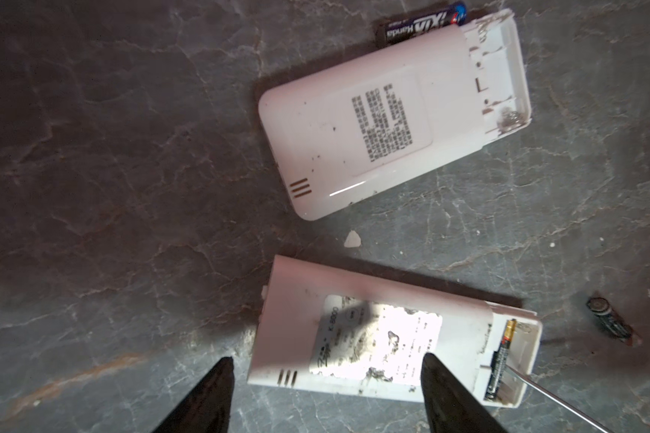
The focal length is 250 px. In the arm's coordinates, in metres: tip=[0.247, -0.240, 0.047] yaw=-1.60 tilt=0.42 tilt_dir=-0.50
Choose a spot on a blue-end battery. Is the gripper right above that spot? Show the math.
Blue-end battery: at (406, 29)
Spot straight below the gripper: (316, 341)
Error right in the image: about 0.043 m
Error up in the image: about 0.129 m
Image right, in the arm's axes = (cos(yaw), sin(yaw)) = (cos(-1.60), sin(-1.60)) = (-0.029, -1.000)
Image up, in the arm's axes = (-sin(yaw), cos(yaw)) = (1.000, -0.029)
Move = error right * image right + error up * image up = 0.043 * (-0.029, -1.000) + 0.129 * (1.000, -0.029) = (0.128, -0.047) m
Goal = tip + move = (0.247, -0.240) + (0.128, -0.047) = (0.375, -0.287) m
Distance to move = sqrt(0.128^2 + (-0.047)^2) = 0.136 m
Lined up (within 0.02 m)? 0.136 >= 0.02, so no
